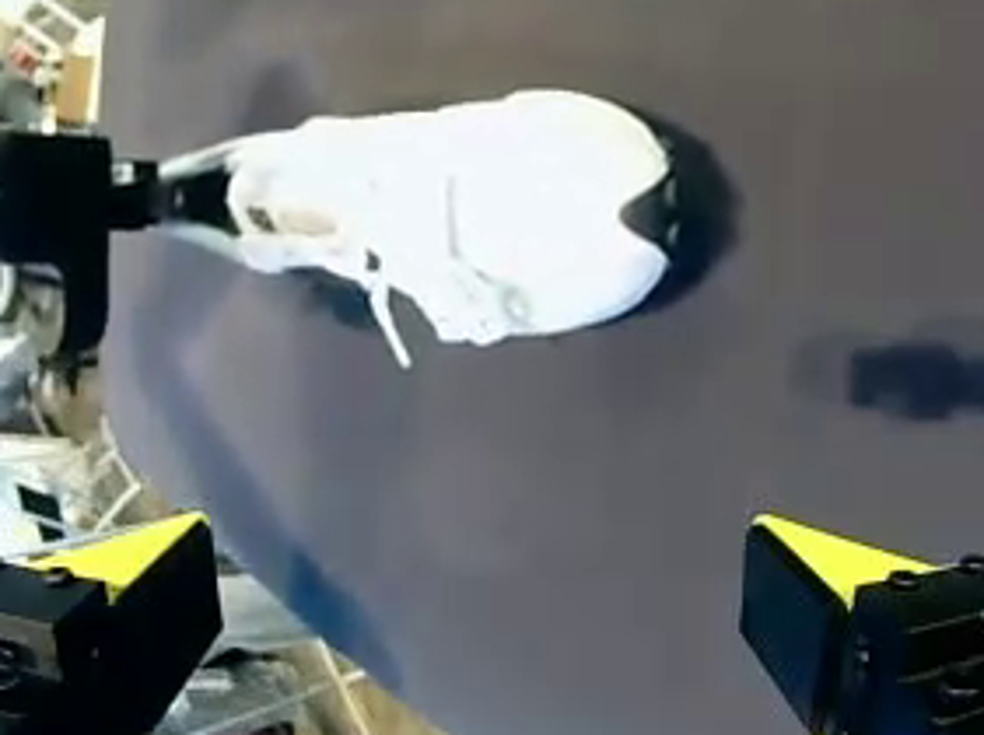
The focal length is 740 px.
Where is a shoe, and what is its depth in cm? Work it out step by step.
Position in the image: (470, 211)
Edges: (406, 113), (434, 332)
Size in the image = √((434 - 406)² + (332 - 113)²) = 221 px
Real size ≈ 9.2 cm
Distance from the camera = focal length · real size / size in the image = 740 · 9.2 / 221 = 30.8 cm
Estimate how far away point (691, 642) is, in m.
0.30
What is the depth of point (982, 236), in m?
0.21
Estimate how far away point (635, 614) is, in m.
0.33
